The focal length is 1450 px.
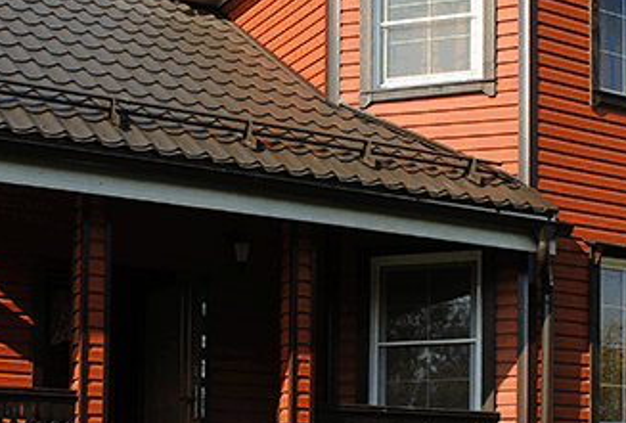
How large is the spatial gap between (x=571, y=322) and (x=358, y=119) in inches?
95.4

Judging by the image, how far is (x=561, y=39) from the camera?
1253 cm

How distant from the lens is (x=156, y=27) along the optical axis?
13.6m

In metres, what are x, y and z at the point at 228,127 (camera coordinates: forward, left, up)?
(10.57, 0.61, 0.61)

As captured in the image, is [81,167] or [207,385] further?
[207,385]

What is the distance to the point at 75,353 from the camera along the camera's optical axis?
9.56 metres

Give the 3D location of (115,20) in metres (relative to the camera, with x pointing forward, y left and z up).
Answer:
(13.36, 1.82, 1.78)

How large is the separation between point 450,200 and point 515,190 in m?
0.91

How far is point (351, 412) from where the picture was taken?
10802 millimetres

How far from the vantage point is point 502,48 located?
1234 cm

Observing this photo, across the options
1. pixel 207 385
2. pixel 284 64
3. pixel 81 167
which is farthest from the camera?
pixel 284 64

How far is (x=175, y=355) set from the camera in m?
11.7

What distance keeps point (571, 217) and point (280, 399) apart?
10.6 feet

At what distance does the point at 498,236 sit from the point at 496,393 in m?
1.34

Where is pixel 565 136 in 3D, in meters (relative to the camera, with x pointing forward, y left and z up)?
(12.37, -2.09, 0.62)

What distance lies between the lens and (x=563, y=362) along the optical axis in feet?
39.6

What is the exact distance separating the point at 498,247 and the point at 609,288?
161cm

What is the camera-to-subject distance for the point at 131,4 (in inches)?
556

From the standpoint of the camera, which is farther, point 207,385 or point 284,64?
point 284,64

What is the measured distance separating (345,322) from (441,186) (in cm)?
178

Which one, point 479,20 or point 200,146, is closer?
point 200,146

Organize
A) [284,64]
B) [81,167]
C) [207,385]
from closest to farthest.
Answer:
[81,167]
[207,385]
[284,64]

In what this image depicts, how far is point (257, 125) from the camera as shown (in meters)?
10.7
